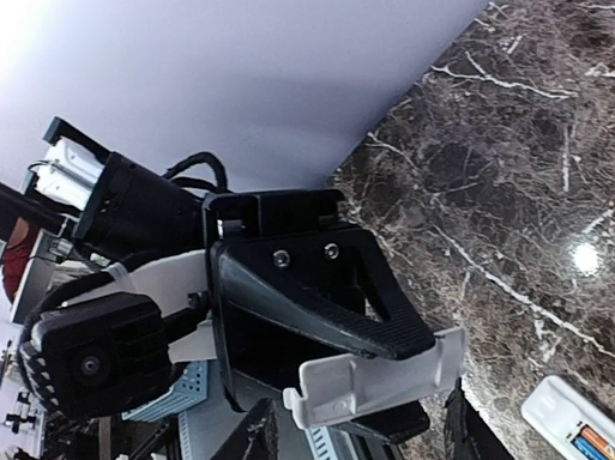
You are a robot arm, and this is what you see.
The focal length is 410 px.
Question: I want to know the distance between the gripper fingertips and the orange battery. [centimetres]
Answer: 28.9

